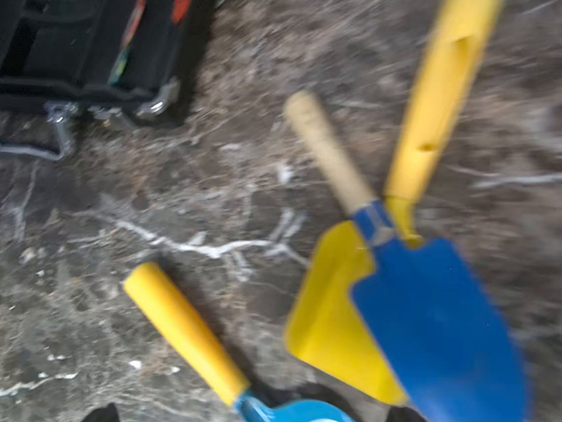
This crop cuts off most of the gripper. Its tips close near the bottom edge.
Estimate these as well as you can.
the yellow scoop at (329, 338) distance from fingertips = 4 inches
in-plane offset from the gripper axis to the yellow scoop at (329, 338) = 2 inches right, 2 inches down
